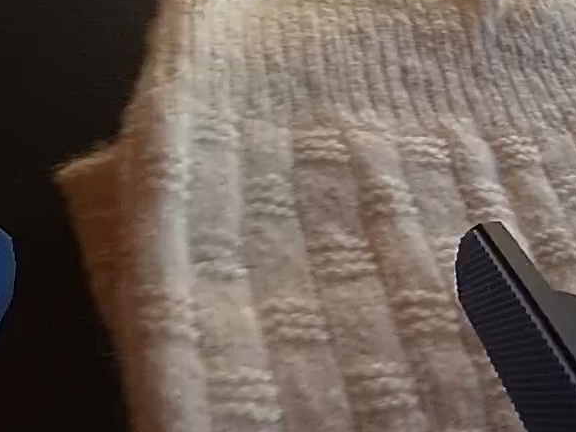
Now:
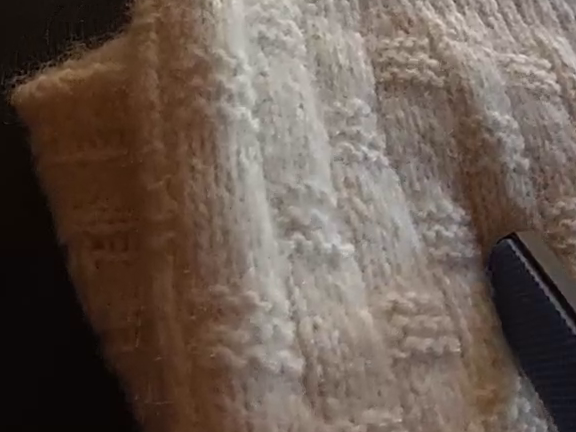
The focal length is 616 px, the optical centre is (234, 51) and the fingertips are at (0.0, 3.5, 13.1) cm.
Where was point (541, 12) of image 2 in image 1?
[450, 99]
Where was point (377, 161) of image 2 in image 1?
[283, 214]
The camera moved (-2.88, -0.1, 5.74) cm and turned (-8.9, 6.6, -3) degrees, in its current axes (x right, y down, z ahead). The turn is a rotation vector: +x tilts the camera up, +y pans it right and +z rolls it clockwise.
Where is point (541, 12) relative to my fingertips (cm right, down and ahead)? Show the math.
Same point in image 1: (450, 99)
Lens distortion: too large to triangulate
Depth by eye ≈ 14.0 cm
Right of the camera ≈ 7.7 cm
Down from the camera ≈ -1.0 cm
From the fingertips = (right, down, depth) - fingertips = (7.7, -1.0, 14.0) - (0.0, 3.5, 13.1) = (7.7, -4.5, 0.9) cm
Between the fingers? no
